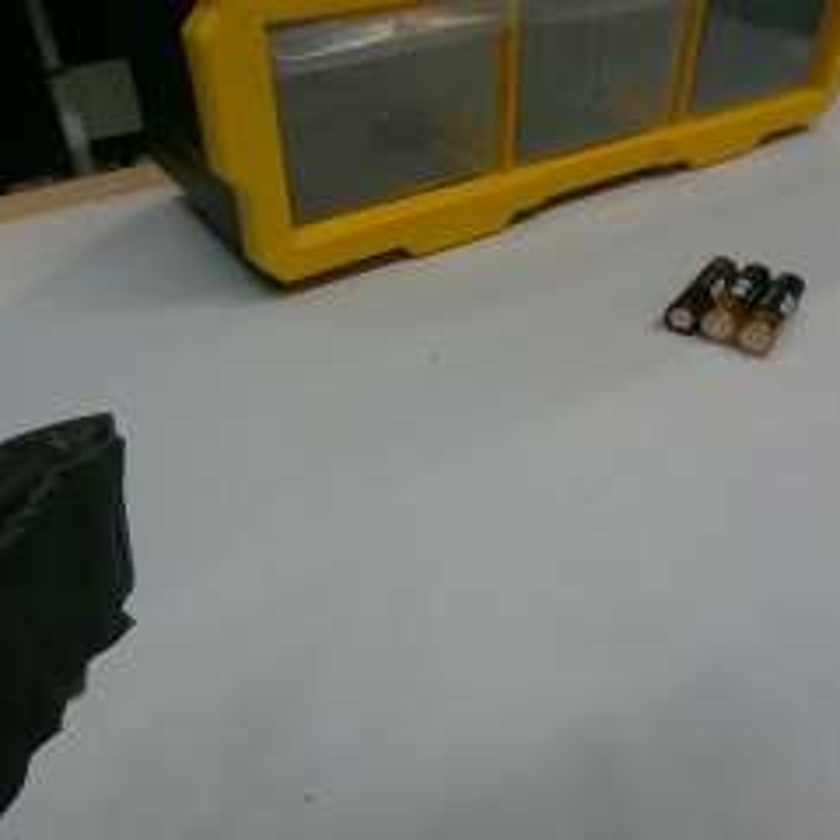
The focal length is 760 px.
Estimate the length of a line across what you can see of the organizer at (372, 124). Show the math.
Actual size ≈ 34.1 cm
Opposite edges: (152, 141), (757, 141)
Size in the image = 757 - 152 = 605 px
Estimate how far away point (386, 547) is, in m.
0.219
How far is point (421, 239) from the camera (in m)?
0.351
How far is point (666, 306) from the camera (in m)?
0.320
